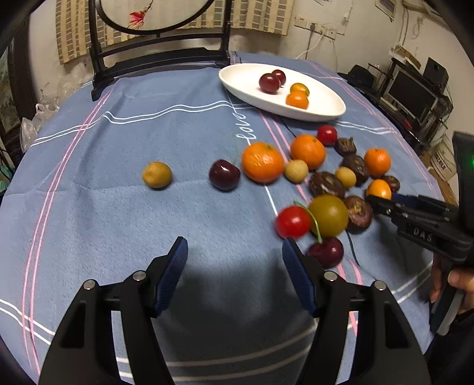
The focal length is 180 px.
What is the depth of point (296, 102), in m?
0.244
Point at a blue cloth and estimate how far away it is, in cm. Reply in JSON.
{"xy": [247, 128], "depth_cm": 23.7}
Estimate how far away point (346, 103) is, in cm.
36.4
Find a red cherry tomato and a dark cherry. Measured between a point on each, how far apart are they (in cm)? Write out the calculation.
Red cherry tomato: at (292, 221), depth ≈ 13.2 cm
Dark cherry: at (327, 252), depth ≈ 12.0 cm
Difference in the image plane ≈ 3.5 cm
Depth difference = 13.2 - 12.0 = 1.2 cm
Total distance = √(difference in the image plane² + depth difference²) = √(3.5² + 1.2²) = 3.7 cm
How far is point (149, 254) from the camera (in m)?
0.130
